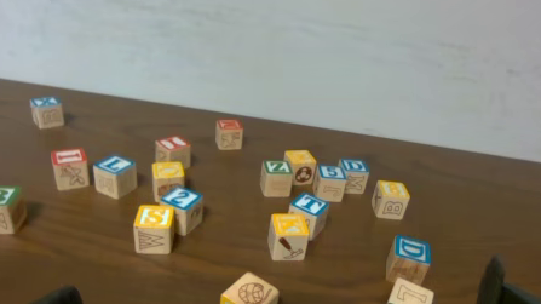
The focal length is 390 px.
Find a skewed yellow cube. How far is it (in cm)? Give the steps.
Pixel: (153, 227)
Opposite edges: (153, 205), (153, 253)
Span in the image = 253 - 205 = 48 px
Physical span ~ 4.1 cm
Distance = focal length * physical span / span in the image = 390 * 4.1 / 48 = 33.3 cm
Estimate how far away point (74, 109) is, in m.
0.56
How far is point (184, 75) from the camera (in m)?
0.60
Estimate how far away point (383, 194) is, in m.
0.42
